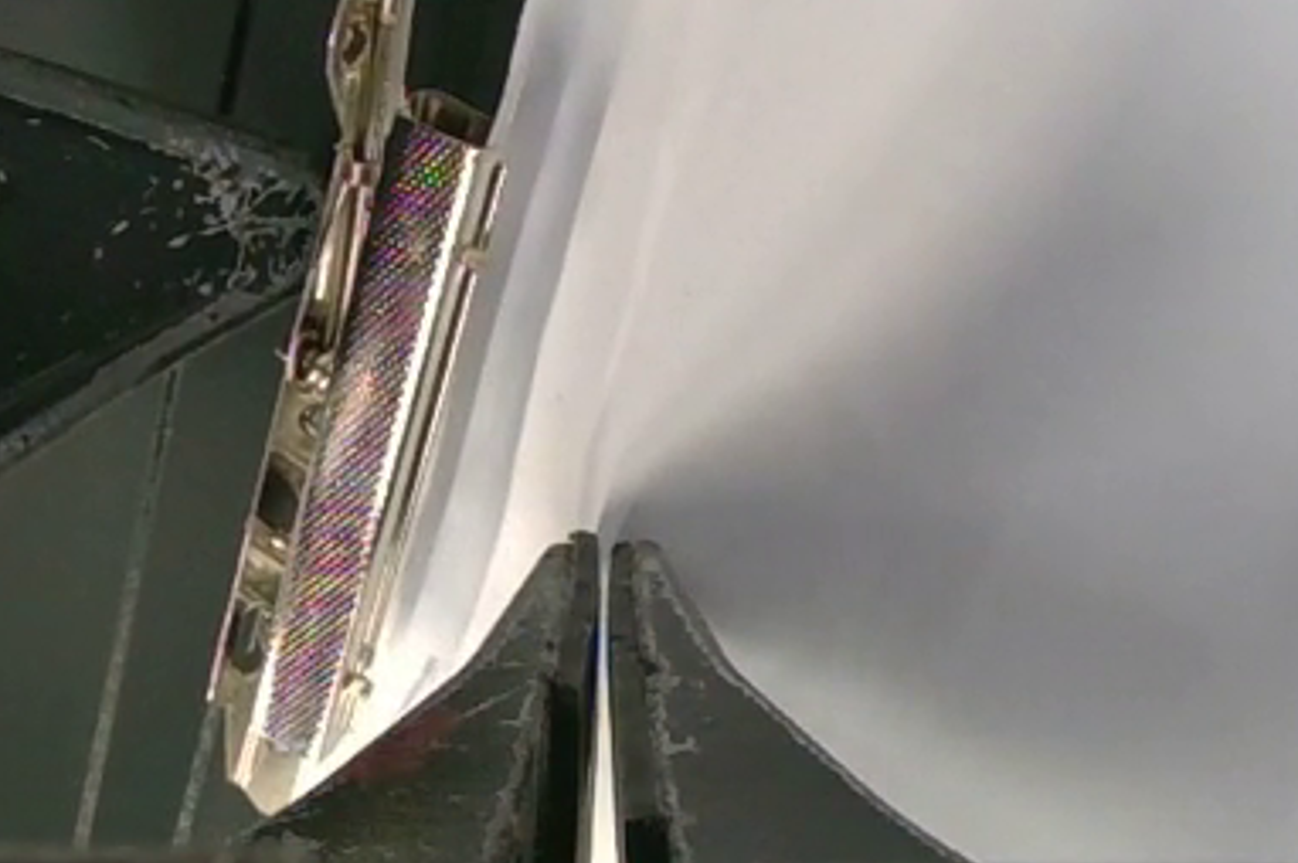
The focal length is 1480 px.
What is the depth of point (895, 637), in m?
0.140
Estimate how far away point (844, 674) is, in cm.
14.4
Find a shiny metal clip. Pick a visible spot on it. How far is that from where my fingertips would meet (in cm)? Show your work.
Where the fingertips would meet: at (604, 570), depth ≈ 14.9 cm
Shiny metal clip: at (416, 171), depth ≈ 14.4 cm
Ahead = object depth - fingertip depth = 14.4 - 14.9 = -0.5 cm
Right of the fingertips ≈ -1.8 cm
Down from the fingertips ≈ -3.9 cm
Straight-line distance = √(ahead² + right² + down²) = √((-0.5)² + (-1.8)² + (-3.9)²) = 4.3 cm
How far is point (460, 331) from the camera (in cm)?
15.1
